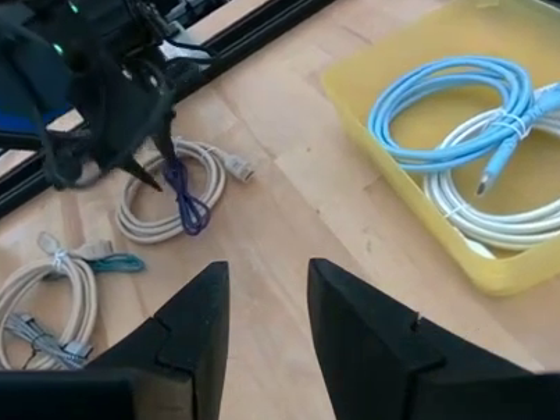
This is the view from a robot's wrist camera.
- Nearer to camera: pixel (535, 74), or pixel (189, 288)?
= pixel (189, 288)
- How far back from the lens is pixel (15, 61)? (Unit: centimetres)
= 29
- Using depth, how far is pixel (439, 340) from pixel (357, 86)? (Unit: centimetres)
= 48
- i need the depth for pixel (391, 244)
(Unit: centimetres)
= 40
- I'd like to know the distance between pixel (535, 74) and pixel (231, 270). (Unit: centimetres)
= 33
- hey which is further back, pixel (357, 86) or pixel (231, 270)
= pixel (357, 86)
